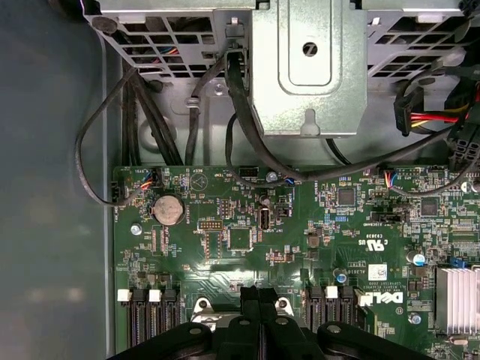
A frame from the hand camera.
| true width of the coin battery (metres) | 0.021 |
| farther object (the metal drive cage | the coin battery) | coin battery |
